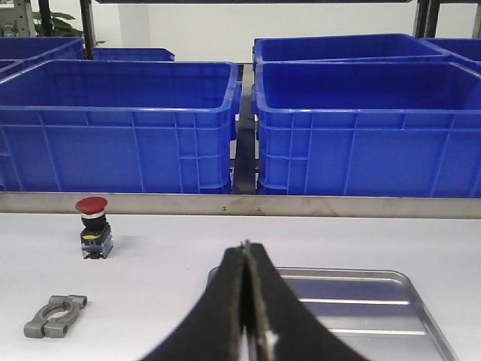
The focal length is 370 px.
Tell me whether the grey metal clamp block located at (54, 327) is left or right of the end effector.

Left

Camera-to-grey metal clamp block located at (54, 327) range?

About 360 millimeters

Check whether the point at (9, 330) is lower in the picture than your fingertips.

Yes

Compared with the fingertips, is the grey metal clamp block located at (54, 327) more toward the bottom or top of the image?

Bottom

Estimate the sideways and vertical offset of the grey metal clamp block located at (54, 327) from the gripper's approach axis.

Left 181 millimeters / down 195 millimeters

